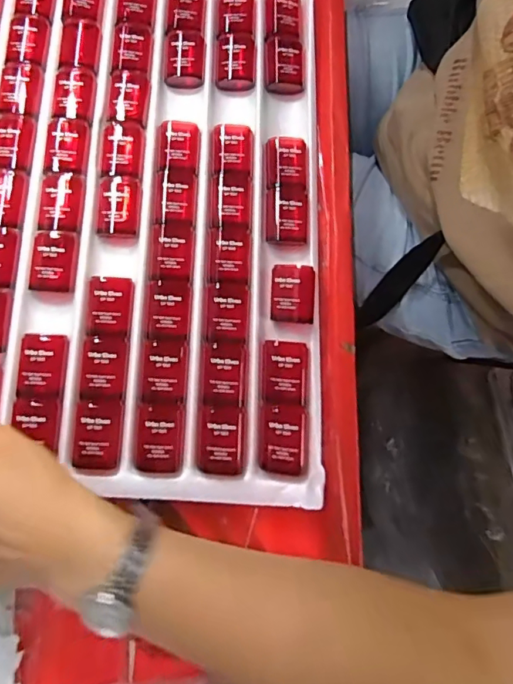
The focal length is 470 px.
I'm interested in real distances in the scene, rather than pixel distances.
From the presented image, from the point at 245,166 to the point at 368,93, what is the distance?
0.620 feet

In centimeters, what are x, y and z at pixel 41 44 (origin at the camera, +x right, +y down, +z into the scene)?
(-16.7, -22.9, 29.6)

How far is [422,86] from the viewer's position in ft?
1.233

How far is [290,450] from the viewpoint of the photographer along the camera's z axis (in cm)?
34.6

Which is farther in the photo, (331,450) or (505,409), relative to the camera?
(505,409)

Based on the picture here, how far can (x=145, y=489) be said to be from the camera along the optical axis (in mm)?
339

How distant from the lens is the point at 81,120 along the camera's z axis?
0.305 m

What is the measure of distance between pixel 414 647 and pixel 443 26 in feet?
1.412

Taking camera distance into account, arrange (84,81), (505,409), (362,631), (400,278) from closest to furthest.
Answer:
(362,631) < (84,81) < (400,278) < (505,409)

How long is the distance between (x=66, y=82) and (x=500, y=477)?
71.2 centimetres

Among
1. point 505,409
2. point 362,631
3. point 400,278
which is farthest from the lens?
point 505,409

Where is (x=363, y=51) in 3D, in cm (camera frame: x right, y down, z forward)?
(10.6, -28.3, 41.0)

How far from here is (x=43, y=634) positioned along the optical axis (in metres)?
0.351

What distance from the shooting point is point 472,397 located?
2.437 ft

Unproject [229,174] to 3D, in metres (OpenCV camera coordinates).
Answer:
(-0.020, -0.127, 0.330)

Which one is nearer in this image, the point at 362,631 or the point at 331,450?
the point at 362,631

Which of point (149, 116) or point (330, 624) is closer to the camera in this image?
point (330, 624)

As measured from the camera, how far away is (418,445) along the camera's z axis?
2.763 ft

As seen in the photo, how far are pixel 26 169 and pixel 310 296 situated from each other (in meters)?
0.226

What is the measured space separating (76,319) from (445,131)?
305 mm

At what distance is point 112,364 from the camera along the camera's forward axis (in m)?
0.320

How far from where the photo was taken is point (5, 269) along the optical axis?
303mm

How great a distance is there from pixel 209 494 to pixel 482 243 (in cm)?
24.5
